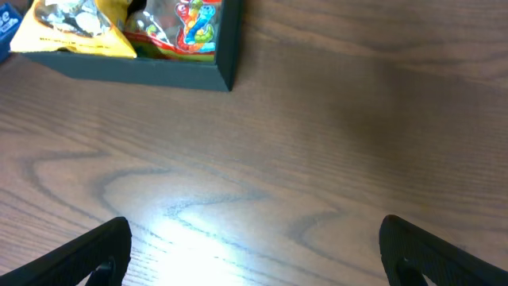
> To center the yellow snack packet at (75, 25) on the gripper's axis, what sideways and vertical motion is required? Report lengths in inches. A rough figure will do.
The gripper should go 7 inches to the left and 3 inches up.
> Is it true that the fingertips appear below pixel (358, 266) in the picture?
No.
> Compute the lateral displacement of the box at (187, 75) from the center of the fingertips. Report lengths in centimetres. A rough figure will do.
7 centimetres to the left, more or less.
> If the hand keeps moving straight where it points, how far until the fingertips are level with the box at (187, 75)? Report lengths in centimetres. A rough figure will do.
About 19 centimetres, forward only.
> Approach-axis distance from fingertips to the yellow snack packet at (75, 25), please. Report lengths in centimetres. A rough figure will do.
Something like 19 centimetres.
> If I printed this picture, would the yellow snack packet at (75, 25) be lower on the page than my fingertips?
No.
